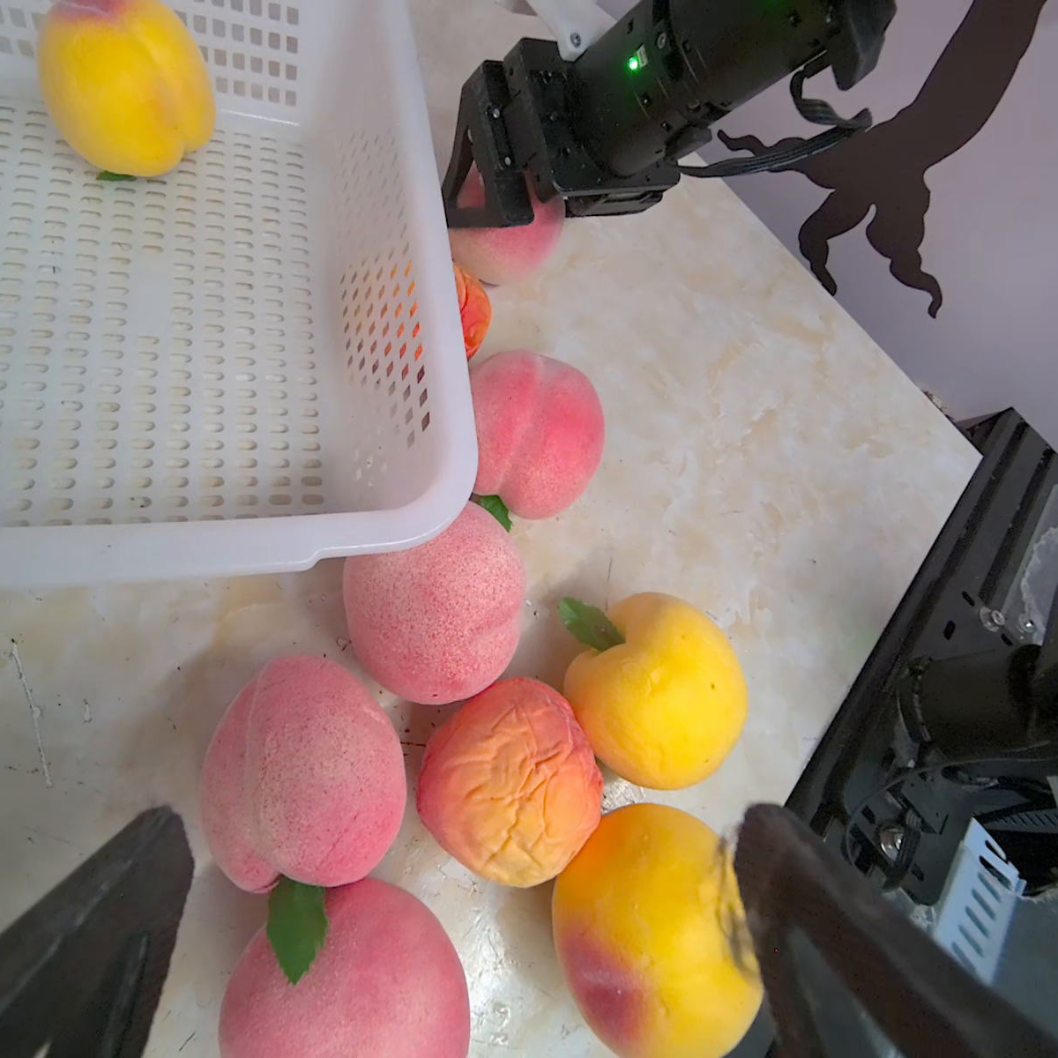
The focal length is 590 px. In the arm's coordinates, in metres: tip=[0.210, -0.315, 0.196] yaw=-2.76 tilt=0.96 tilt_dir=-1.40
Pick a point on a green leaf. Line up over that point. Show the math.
Green leaf: at (299, 901)
Spot straight below the gripper: (356, 831)
Gap right in the picture ≈ -0.015 m
Gap up in the picture ≈ -0.019 m
Picture right, in the arm's axes = (cos(yaw), sin(yaw)) = (cos(-2.76), sin(-2.76)) = (-0.928, -0.372)
Picture up, in the arm's axes = (-sin(yaw), cos(yaw)) = (0.372, -0.928)
Move = gap right * picture right + gap up * picture up = -0.015 * (-0.928, -0.372) + (-0.019) * (0.372, -0.928) = (0.007, 0.023) m
Target = tip + move = (0.210, -0.315) + (0.007, 0.023) = (0.217, -0.292) m
Length of the move = sqrt(0.007^2 + 0.023^2) = 0.024 m
Lined up to begin with (within 0.02 m)? 0.024 >= 0.02, so no
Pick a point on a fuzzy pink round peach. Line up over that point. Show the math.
Fuzzy pink round peach: at (304, 780)
Spot straight below the gripper: (356, 831)
Gap right in the picture ≈ -0.018 m
Gap up in the picture ≈ 0.014 m
Picture right, in the arm's axes = (cos(yaw), sin(yaw)) = (cos(-2.76), sin(-2.76)) = (-0.928, -0.372)
Picture up, in the arm's axes = (-sin(yaw), cos(yaw)) = (0.372, -0.928)
Move = gap right * picture right + gap up * picture up = -0.018 * (-0.928, -0.372) + 0.014 * (0.372, -0.928) = (0.022, -0.006) m
Target = tip + move = (0.210, -0.315) + (0.022, -0.006) = (0.232, -0.321) m
Length of the move = sqrt(0.022^2 + (-0.006)^2) = 0.023 m
Lined up to begin with (within 0.02 m)? 0.023 >= 0.02, so no
